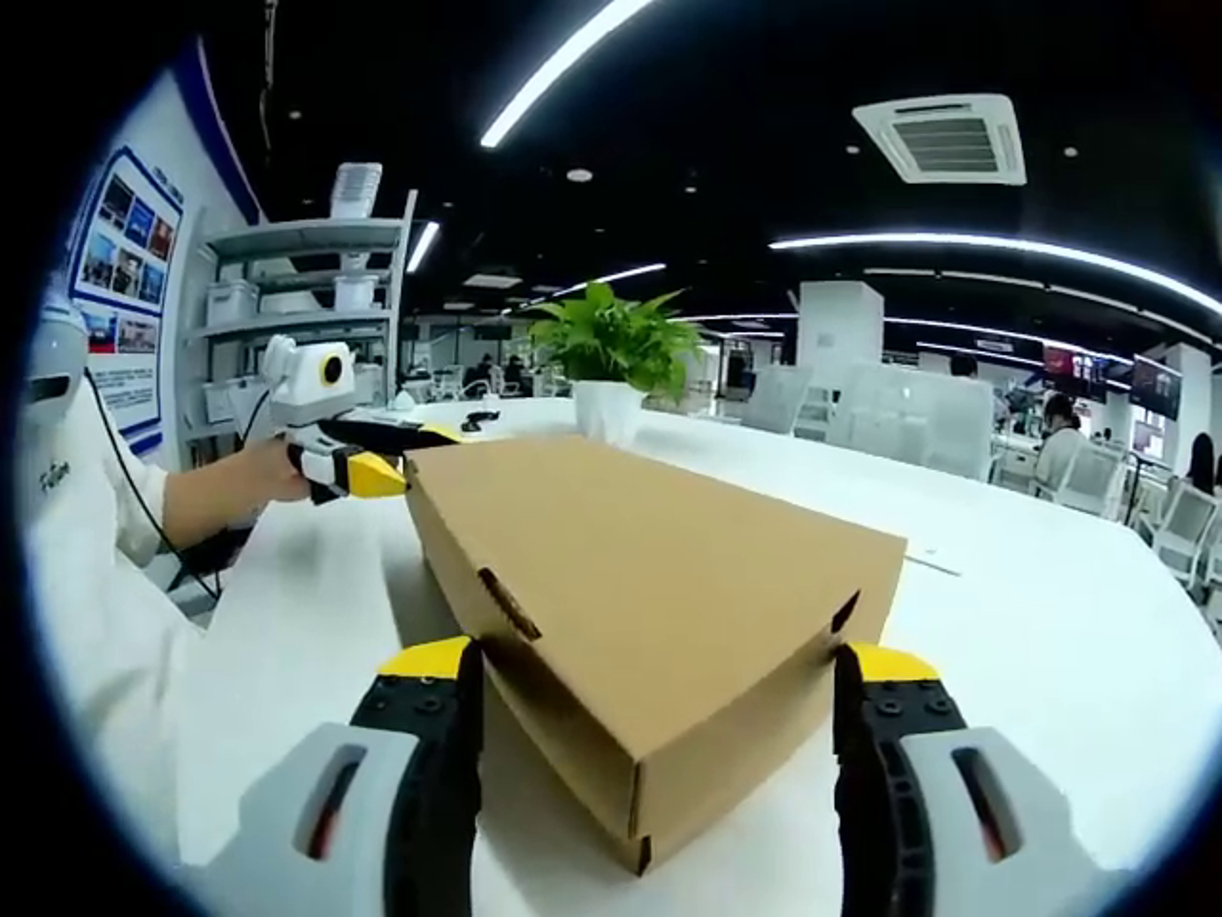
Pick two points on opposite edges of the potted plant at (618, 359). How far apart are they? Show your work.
Actual size ~ 27.7 cm
Edge pixels: (570, 379), (694, 328)
Size in pixels = sqrt((694 - 570)**2 + (379 - 328)**2) = 134 px
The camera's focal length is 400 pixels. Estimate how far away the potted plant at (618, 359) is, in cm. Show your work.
Depth = focal length * actual size / size in pixels = 400 * 27.7 / 134 = 82.7 cm
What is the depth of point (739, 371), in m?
5.348
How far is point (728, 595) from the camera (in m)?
0.110
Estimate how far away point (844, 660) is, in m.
0.094
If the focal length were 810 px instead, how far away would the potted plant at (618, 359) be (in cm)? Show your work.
Depth = focal length * actual size / size in pixels = 810 * 27.7 / 134 = 167.4 cm
